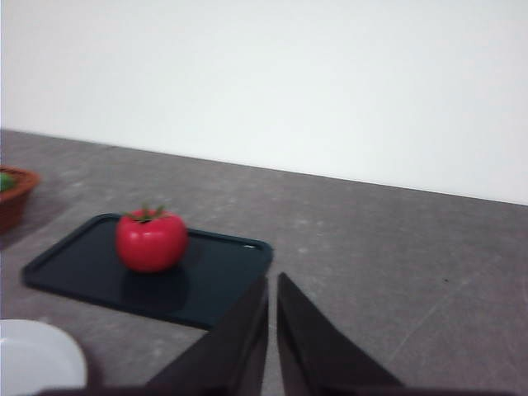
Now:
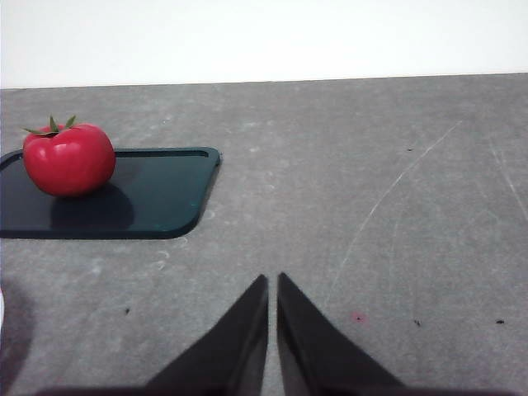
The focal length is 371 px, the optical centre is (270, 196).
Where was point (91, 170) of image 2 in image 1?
[167, 255]
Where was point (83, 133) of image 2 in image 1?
[169, 224]
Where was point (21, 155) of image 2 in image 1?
[106, 219]
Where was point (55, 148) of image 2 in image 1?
[145, 234]
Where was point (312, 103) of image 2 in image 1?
[360, 208]
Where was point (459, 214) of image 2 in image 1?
[482, 363]
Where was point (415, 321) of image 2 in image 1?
out of view
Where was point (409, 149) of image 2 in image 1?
[445, 279]
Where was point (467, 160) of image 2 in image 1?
[499, 303]
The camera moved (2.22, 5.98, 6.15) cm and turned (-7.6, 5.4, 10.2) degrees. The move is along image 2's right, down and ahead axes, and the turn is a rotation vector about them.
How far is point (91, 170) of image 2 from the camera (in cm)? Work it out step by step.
Match in image 1: (167, 255)
Lens distortion: small
Without the rotation = (167, 255) rotated by (7.6, -5.4, -10.2) degrees = (138, 227)
Parallax in y = 227 − 170 = 57 px
Pixels from centre = 227 − 196 = 31 px
Depth = (focal length × move down − pixels from centre × move ahead) / parallax = (371 × 5.98 − 31 × 6.15) / 57 = (2218.58 − 190.65) / 57 = 2027.93 / 57 = 35.6 cm
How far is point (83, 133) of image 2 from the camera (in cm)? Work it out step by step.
Match in image 1: (169, 224)
Lens distortion: small
Without the rotation = (169, 224) rotated by (7.6, -5.4, -10.2) degrees = (133, 196)
Parallax in y = 196 − 133 = 63 px
Pixels from centre = 196 − 196 = 0 px
Depth = (focal length × move down − pixels from centre × move ahead) / parallax = (371 × 5.98 − 0 × 6.15) / 63 = (2218.58 − 0) / 63 = 2218.58 / 63 = 35.2 cm
